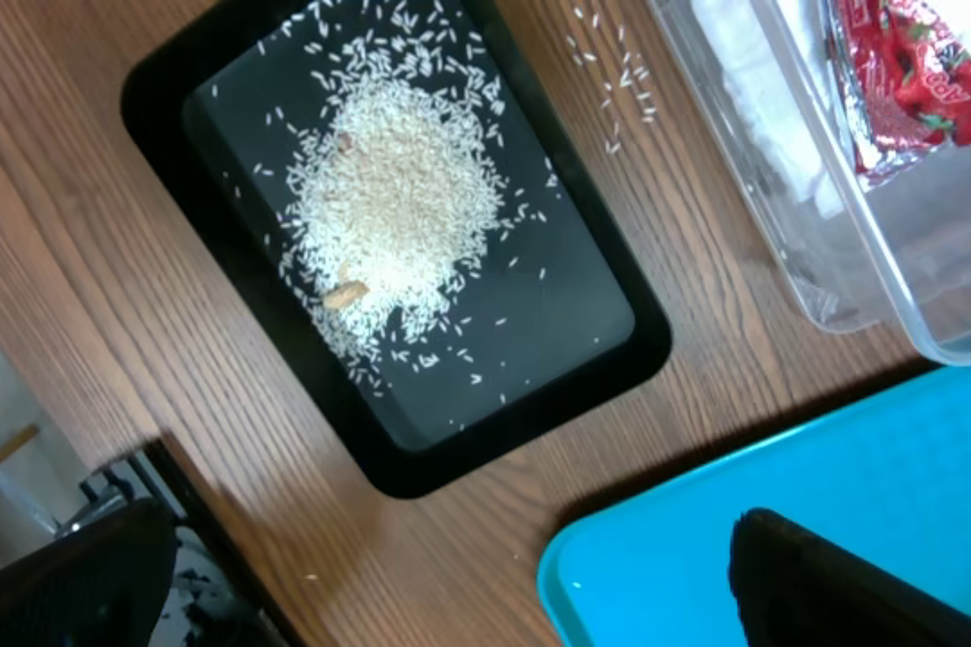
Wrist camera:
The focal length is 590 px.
Could you work out how far sideways the hand has to go to line up with the black tray located at (x=583, y=340)? Use m.
Answer:
right by 0.075 m
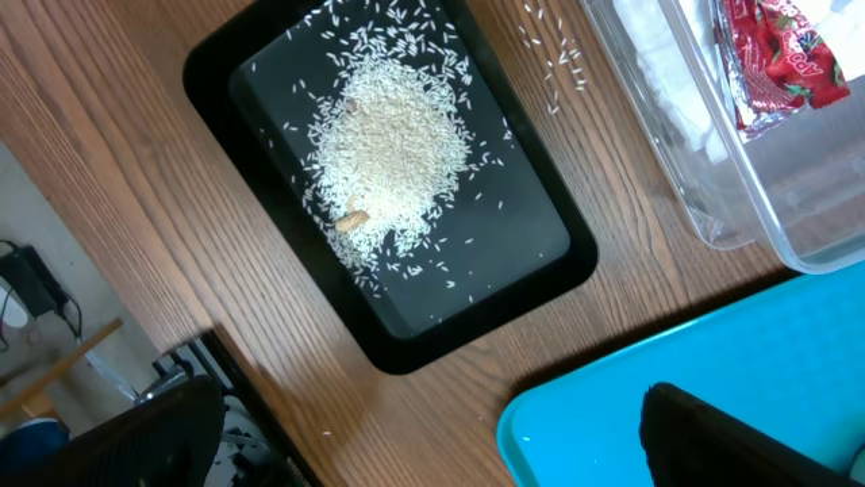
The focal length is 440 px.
Could you work out how far sideways the hand has to go to line up with the teal tray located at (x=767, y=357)? Use m.
Answer:
right by 0.269 m
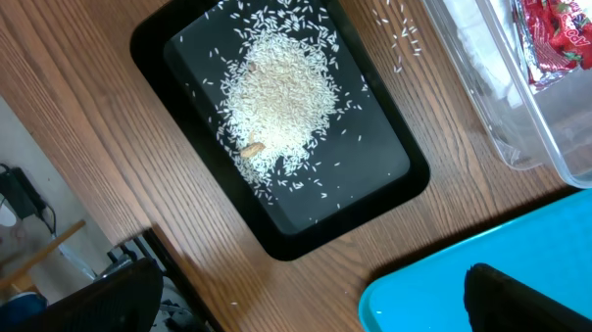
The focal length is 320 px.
Could you work out how far sideways the hand has to go to line up with the black tray located at (x=379, y=177)? Use m.
Answer:
right by 0.070 m
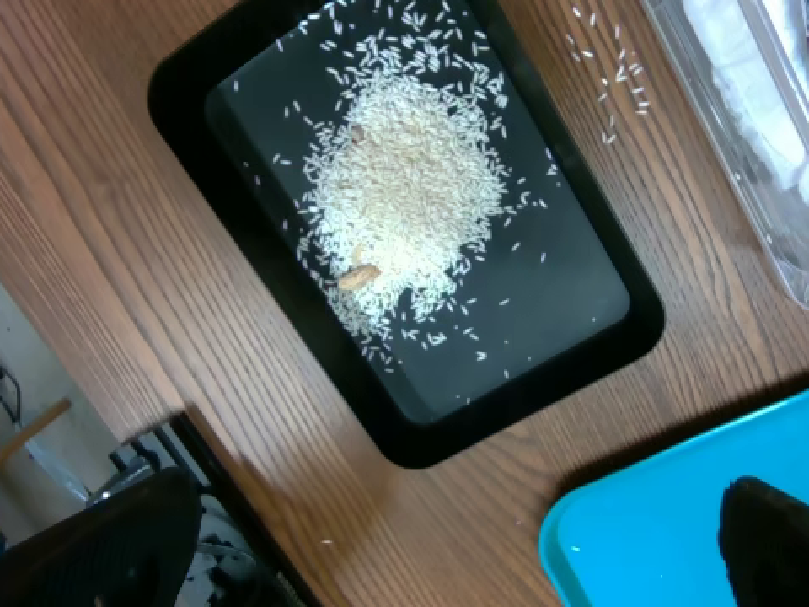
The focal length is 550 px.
Could you work out how far sideways the hand has to go to line up with the black tray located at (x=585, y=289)? Use m.
Answer:
right by 0.076 m
